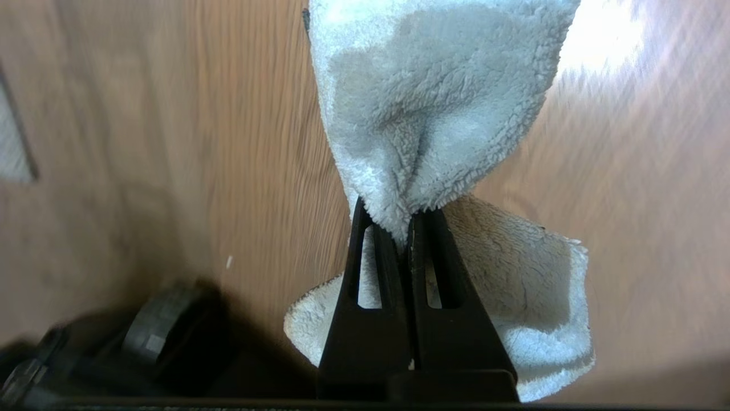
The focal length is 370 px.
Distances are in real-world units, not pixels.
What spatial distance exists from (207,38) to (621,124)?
0.385 meters

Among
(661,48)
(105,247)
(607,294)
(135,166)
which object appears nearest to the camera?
(661,48)

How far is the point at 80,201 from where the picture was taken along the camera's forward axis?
52.8 cm

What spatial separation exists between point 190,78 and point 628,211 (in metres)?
0.449

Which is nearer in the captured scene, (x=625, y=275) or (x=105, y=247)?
(x=625, y=275)

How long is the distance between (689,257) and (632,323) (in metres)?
0.092

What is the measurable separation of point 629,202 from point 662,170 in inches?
1.40

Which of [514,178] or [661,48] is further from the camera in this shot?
[514,178]

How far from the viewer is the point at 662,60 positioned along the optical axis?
0.883 ft

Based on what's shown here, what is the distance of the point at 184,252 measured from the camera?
51.4cm

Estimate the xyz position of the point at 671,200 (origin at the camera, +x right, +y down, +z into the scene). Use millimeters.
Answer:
(269, -2, 311)

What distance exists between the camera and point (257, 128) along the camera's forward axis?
38.9 cm

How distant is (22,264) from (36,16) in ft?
1.566

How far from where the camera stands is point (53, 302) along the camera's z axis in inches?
26.91

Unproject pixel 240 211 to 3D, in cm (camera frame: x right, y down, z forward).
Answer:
(-15.1, 1.1, 45.0)

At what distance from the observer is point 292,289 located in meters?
0.486

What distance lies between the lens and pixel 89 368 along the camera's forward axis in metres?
0.383

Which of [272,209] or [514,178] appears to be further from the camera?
[272,209]

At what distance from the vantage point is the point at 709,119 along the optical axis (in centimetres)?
27.8

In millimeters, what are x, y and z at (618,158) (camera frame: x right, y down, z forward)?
(219, -37, 308)

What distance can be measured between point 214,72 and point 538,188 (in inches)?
13.36

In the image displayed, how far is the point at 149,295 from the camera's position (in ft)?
1.928

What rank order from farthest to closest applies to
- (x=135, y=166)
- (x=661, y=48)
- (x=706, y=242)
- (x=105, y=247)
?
(x=105, y=247) → (x=135, y=166) → (x=706, y=242) → (x=661, y=48)
